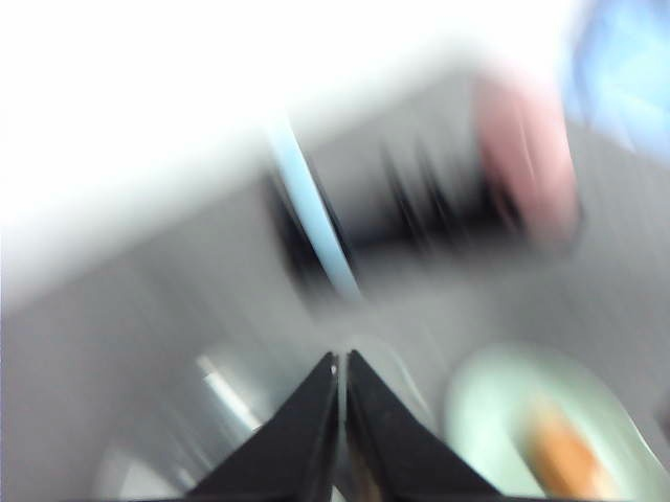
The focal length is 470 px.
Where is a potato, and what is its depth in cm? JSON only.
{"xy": [565, 460], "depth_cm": 47.2}
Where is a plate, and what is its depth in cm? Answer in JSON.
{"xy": [492, 418], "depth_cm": 52.4}
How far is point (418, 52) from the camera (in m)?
0.989
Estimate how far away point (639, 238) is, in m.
0.708
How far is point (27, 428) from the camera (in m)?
0.497
